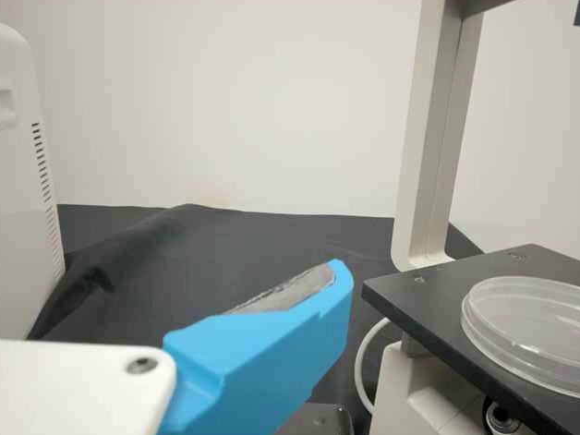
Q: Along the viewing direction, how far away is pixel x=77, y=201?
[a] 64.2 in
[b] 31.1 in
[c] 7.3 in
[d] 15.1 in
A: b
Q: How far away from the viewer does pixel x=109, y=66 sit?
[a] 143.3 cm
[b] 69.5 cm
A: b
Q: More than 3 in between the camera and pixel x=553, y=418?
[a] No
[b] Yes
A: b
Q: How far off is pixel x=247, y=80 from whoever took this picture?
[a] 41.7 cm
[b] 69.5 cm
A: b
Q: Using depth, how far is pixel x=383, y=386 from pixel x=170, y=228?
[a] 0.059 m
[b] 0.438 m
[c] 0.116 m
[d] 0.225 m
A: b
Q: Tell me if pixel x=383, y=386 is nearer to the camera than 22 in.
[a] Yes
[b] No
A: a
